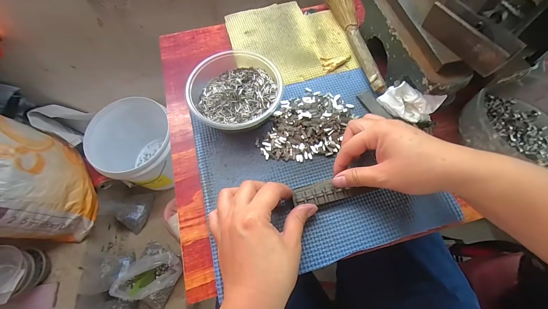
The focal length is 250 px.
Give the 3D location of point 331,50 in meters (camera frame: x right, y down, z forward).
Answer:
(0.088, -0.161, 0.380)

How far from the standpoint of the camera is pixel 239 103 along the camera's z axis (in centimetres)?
30.6

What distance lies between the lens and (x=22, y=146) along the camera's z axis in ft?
2.00

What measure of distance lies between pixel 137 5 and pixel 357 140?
58.8 centimetres

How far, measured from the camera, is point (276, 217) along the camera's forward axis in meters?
0.27

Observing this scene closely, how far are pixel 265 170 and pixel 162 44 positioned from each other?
0.29 metres

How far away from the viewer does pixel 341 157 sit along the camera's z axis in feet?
0.88

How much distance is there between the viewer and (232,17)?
415 millimetres

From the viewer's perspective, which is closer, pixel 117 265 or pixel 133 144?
pixel 117 265

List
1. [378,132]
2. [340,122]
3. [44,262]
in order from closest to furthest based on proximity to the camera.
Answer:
[378,132]
[340,122]
[44,262]

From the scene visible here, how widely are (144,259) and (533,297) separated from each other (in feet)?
3.27

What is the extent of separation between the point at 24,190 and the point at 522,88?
1.01m

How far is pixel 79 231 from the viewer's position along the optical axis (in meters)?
0.74

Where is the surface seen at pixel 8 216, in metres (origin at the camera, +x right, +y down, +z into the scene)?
(-0.640, 0.150, 0.592)

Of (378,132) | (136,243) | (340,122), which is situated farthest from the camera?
(136,243)

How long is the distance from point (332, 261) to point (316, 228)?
0.04 metres

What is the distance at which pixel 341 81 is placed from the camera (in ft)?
1.16

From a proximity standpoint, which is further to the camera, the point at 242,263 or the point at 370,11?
the point at 370,11

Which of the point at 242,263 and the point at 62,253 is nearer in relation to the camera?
the point at 242,263

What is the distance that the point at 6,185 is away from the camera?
577mm

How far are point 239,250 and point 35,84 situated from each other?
0.93 metres

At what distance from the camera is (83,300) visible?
0.71 m

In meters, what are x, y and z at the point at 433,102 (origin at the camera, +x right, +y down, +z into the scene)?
(0.193, -0.063, 0.298)
